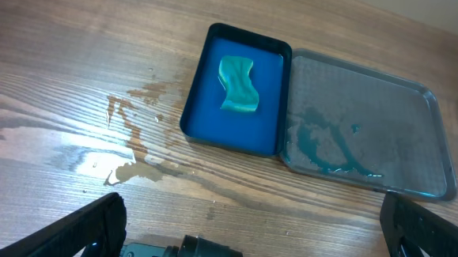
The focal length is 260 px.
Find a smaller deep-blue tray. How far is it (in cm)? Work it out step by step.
Position in the image: (248, 133)
Endpoints: (193, 79), (286, 100)
Size in the image = √((286 - 193)² + (100 - 79)²) = 95 px
True size ≈ 18.9 cm
Depth = focal length · true size / size in the image = 260 · 18.9 / 95 = 51.7 cm
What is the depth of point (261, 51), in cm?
58.4
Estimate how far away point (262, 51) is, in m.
0.585
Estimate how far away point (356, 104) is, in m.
0.589
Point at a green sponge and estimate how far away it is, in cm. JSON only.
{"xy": [241, 99], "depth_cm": 48.7}
